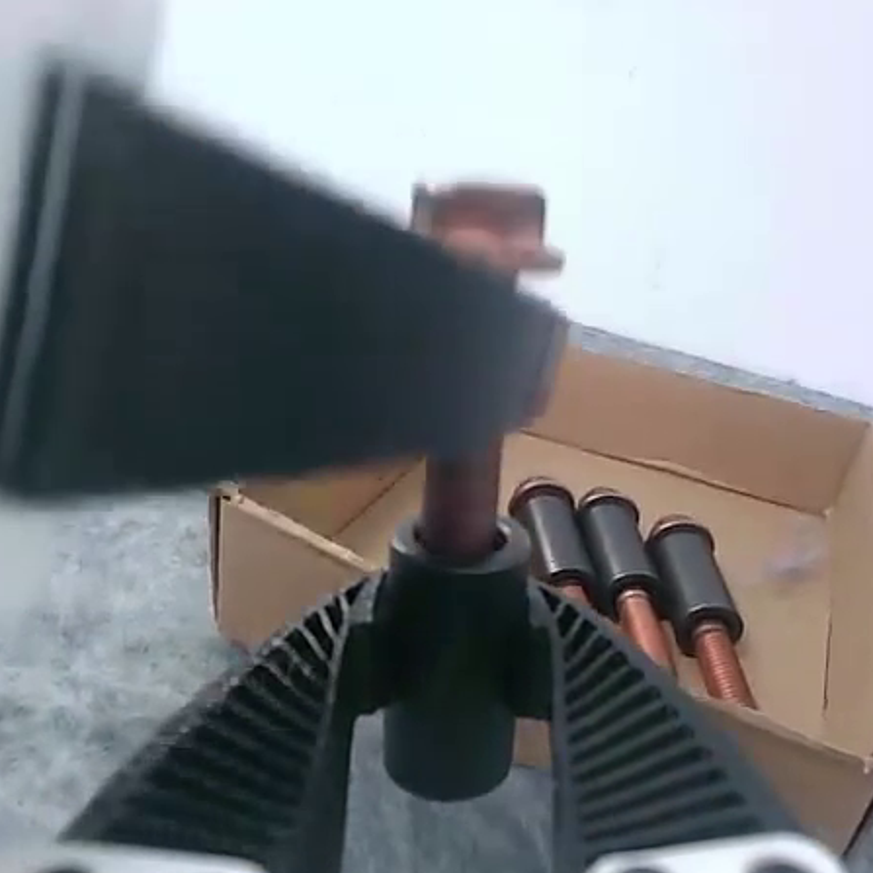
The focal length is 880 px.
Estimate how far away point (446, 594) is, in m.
0.112
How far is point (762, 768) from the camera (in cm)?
17.1
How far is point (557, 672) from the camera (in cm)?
10.4
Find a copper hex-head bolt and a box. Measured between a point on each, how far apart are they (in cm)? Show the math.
Copper hex-head bolt: pixel (704, 614), depth: about 23.3 cm
Box: pixel (786, 477), depth: about 31.4 cm
Gap in the image plane: about 5.6 cm
Depth gap = 31.4 - 23.3 = 8.1 cm
Total distance = sqrt(gap in the image plane^2 + depth gap^2) = sqrt(5.6^2 + 8.1^2) = 9.8 cm
